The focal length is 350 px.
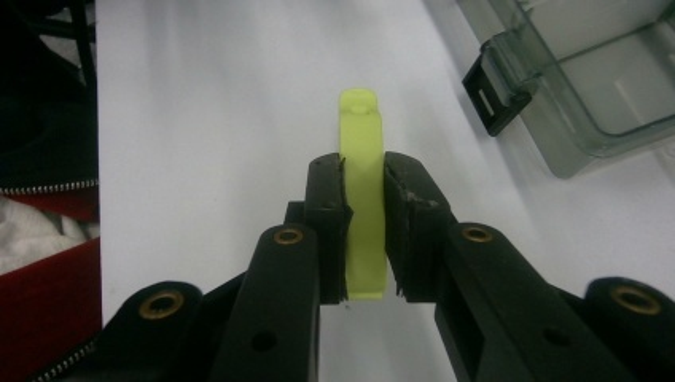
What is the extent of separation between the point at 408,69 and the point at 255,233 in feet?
0.333

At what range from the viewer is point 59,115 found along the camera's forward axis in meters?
0.215

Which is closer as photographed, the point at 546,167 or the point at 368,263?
the point at 368,263

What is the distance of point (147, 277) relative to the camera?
0.536 feet

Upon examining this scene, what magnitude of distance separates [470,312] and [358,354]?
0.077 metres

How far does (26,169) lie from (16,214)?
0.102 ft

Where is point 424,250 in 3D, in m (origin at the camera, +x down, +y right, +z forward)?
(0.013, 0.019, 0.074)

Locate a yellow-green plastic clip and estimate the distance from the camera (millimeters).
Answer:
(362, 171), 91 millimeters

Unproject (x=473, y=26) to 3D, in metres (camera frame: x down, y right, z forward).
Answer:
(-0.072, 0.059, 0.150)

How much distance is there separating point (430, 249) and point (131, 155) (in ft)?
0.578

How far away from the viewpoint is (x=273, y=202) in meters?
0.157

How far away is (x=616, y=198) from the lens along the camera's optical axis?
12.3 cm

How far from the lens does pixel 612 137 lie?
0.090 meters

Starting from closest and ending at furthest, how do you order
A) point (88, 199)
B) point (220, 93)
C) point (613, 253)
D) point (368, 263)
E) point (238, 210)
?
point (368, 263)
point (613, 253)
point (238, 210)
point (220, 93)
point (88, 199)

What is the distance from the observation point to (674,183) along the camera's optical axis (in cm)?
12.0

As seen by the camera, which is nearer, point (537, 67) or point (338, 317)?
point (537, 67)

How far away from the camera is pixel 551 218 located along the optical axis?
12.6cm

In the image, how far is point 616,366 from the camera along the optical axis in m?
0.045
